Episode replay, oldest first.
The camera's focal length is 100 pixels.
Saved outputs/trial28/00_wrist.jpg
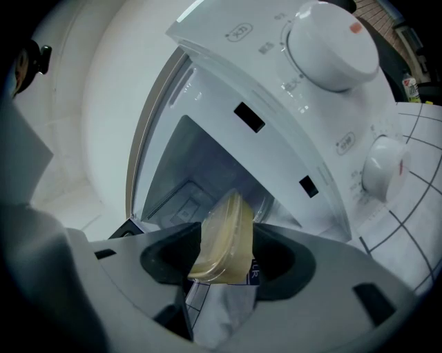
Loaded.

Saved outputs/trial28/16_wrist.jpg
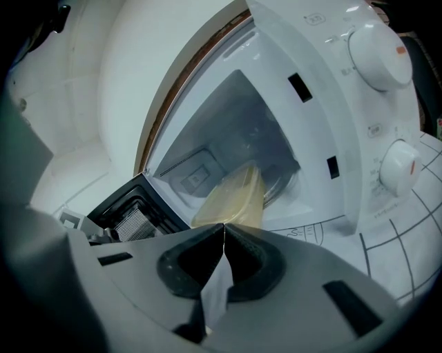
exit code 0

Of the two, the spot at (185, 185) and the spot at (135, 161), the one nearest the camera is the spot at (185, 185).
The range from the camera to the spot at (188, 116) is 4 inches.
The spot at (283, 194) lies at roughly 6 inches from the camera.
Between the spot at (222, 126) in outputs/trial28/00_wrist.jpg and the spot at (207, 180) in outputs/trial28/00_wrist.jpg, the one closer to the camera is the spot at (222, 126) in outputs/trial28/00_wrist.jpg.
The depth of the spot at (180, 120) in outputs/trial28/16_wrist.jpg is 5 inches.
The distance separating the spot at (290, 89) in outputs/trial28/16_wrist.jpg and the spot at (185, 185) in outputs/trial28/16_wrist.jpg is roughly 13 inches.
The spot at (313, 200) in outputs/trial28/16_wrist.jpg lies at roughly 4 inches from the camera.
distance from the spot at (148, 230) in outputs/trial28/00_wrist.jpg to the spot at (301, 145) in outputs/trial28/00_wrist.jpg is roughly 13 inches
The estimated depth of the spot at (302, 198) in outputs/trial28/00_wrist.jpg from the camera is 3 inches.
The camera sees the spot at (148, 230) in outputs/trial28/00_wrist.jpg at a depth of 8 inches.
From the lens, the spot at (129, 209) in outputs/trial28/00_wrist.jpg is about 7 inches away.
